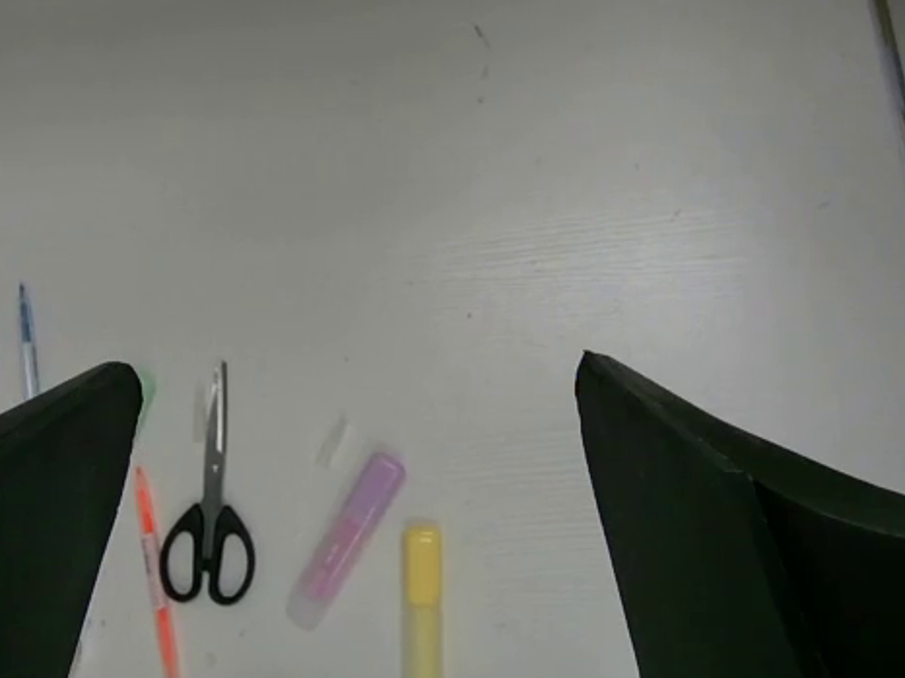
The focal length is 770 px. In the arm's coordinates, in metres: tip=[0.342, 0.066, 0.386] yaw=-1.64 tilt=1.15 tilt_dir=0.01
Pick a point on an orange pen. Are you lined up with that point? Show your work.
Orange pen: pixel (166, 630)
Spot straight below the gripper: (470, 454)
Offset right in the image ≈ -0.202 m
Offset up in the image ≈ -0.111 m
Image right, in the arm's axes = (cos(yaw), sin(yaw)) = (cos(-1.64), sin(-1.64)) = (-0.069, -0.998)
Image up, in the arm's axes = (-sin(yaw), cos(yaw)) = (0.998, -0.069)
Move = offset right · image right + offset up · image up = -0.202 · (-0.069, -0.998) + (-0.111) · (0.998, -0.069) = (-0.097, 0.209) m
New position = tip + move = (0.342, 0.066) + (-0.097, 0.209) = (0.245, 0.275) m
Length of the move = √((-0.097)² + 0.209²) = 0.230 m
Lined up (within 0.02 m)? 0.230 ≥ 0.02, so no
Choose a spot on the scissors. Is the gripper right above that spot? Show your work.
Scissors: pixel (208, 521)
Spot straight below the gripper: (470, 454)
Offset right in the image ≈ -0.175 m
Offset up in the image ≈ -0.042 m
Image right, in the arm's axes = (cos(yaw), sin(yaw)) = (cos(-1.64), sin(-1.64)) = (-0.069, -0.998)
Image up, in the arm's axes = (-sin(yaw), cos(yaw)) = (0.998, -0.069)
Move = offset right · image right + offset up · image up = -0.175 · (-0.069, -0.998) + (-0.042) · (0.998, -0.069) = (-0.030, 0.178) m
New position = tip + move = (0.342, 0.066) + (-0.030, 0.178) = (0.312, 0.244) m
Length of the move = √((-0.030)² + 0.178²) = 0.181 m
Lined up (within 0.02 m)? 0.181 ≥ 0.02, so no
